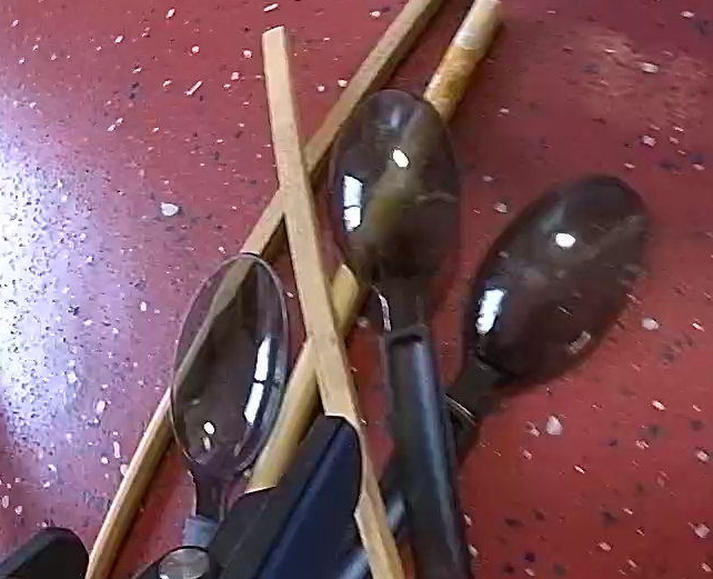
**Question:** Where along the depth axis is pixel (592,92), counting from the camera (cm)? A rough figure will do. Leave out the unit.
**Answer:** 16

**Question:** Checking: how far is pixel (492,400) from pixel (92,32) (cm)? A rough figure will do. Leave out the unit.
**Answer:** 21

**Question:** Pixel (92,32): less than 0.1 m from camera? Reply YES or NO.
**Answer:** NO

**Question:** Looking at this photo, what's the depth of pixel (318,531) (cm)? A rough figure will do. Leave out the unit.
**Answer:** 10

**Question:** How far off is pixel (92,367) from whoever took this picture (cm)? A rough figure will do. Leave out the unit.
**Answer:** 19

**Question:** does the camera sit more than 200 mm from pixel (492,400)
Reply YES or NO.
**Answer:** NO

